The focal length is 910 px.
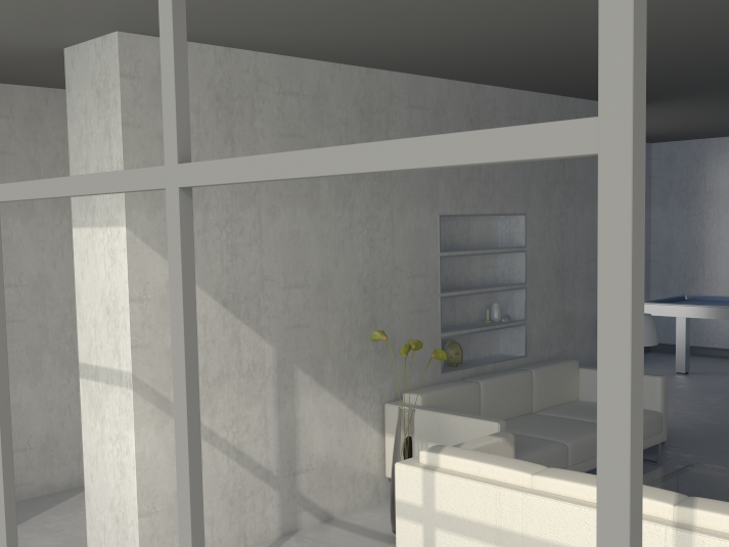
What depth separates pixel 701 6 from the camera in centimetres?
390

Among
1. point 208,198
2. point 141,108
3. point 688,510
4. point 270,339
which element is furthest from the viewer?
point 270,339

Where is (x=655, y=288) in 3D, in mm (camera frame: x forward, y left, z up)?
(11088, -3489, -189)

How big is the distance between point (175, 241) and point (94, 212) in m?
2.43

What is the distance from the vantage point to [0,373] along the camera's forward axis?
2.61 meters

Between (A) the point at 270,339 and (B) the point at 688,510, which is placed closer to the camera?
(B) the point at 688,510

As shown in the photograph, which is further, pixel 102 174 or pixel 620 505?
pixel 102 174

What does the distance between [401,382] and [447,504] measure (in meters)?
1.68

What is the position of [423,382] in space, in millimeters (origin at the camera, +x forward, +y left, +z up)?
(5546, -361, -669)

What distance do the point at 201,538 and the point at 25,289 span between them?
12.5ft

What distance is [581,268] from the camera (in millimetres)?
6826

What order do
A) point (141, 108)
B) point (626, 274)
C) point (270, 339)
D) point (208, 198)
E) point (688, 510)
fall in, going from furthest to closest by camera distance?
point (270, 339), point (208, 198), point (141, 108), point (688, 510), point (626, 274)

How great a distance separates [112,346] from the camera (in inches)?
163

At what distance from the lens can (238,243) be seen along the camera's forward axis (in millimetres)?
4485

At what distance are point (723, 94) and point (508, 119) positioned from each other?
1.78 meters

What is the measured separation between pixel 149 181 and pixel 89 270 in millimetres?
2429

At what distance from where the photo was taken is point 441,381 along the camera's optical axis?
5667 millimetres

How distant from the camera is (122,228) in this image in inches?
159

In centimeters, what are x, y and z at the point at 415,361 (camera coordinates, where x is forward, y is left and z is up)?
(549, -31, -53)

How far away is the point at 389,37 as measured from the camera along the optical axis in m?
4.31

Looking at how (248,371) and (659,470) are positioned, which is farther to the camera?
(659,470)

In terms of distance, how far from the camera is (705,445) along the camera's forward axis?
656cm

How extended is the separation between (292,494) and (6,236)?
2287 millimetres
